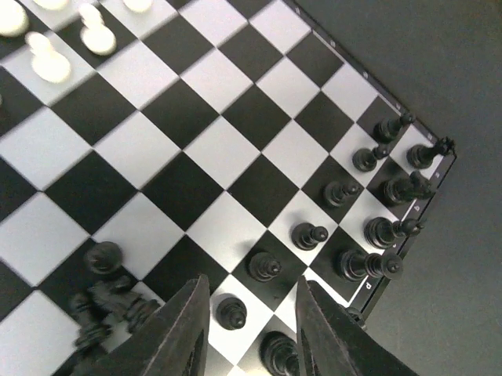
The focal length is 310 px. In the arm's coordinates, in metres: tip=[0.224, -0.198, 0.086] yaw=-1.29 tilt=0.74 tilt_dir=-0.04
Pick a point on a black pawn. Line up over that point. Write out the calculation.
Black pawn: pixel (231, 312)
Spot straight below the gripper: (219, 285)
Gap right in the picture ≈ 0.005 m
Gap up in the picture ≈ -0.012 m
Picture right, in the arm's axes = (cos(yaw), sin(yaw)) = (cos(-1.29), sin(-1.29)) = (0.277, -0.961)
Picture up, in the arm's axes = (-sin(yaw), cos(yaw)) = (0.961, 0.277)
Move = gap right × picture right + gap up × picture up = 0.005 × (0.277, -0.961) + (-0.012) × (0.961, 0.277) = (-0.010, -0.008) m
Target = tip + move = (0.224, -0.198) + (-0.010, -0.008) = (0.214, -0.206) m
Distance to move = √((-0.010)² + (-0.008)²) = 0.013 m
Already lined up (within 0.02 m)? 0.013 < 0.02, so yes
